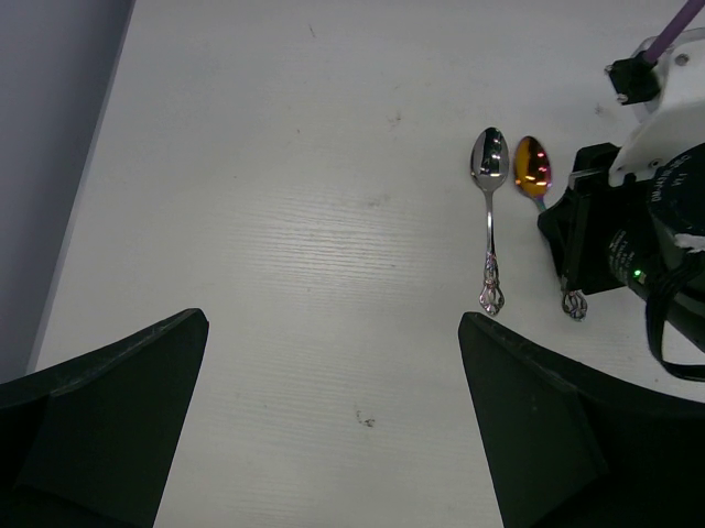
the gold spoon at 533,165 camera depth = 36.7 centimetres
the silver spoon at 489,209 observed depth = 37.8 centimetres
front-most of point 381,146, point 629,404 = point 629,404
